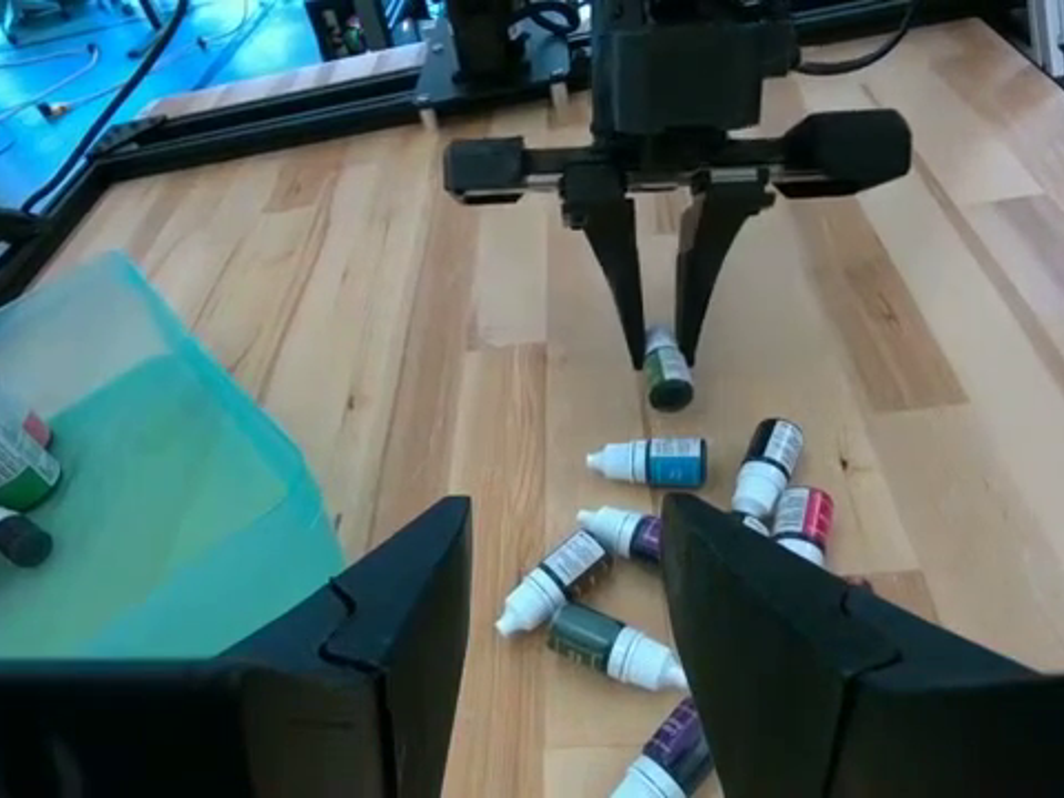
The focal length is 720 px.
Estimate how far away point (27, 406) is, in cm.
39.5
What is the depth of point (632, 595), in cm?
26.5
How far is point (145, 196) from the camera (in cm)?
60.7
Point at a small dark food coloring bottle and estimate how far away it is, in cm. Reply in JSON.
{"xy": [577, 564], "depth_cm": 26.0}
